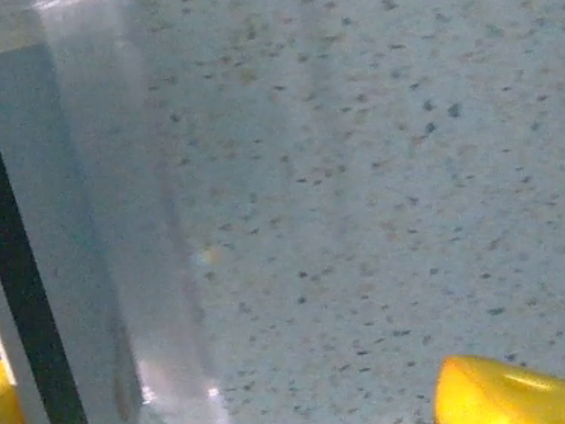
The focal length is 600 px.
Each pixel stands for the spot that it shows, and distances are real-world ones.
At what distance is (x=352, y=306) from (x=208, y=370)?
48 millimetres

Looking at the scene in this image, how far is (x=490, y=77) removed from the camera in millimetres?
179

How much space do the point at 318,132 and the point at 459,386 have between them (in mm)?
94

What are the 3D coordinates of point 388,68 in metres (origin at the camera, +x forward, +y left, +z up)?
(0.169, -0.030, 0.041)

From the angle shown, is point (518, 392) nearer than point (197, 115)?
Yes

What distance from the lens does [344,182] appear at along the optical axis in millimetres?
176

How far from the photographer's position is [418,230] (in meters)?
0.188

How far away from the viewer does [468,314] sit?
0.670 feet

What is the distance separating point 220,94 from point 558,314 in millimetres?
142

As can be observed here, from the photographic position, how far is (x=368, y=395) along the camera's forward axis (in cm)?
20.2

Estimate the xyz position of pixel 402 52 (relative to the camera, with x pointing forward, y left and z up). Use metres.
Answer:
(0.168, -0.034, 0.045)

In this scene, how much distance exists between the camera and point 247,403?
189mm

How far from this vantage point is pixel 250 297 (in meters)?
0.178

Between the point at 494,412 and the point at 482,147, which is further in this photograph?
the point at 482,147

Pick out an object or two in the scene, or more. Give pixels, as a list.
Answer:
- card [34, 305]
- clear box [158, 252]

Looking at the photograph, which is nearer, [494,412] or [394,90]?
[494,412]

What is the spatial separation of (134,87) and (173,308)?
0.064 meters

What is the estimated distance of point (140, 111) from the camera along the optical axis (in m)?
0.151
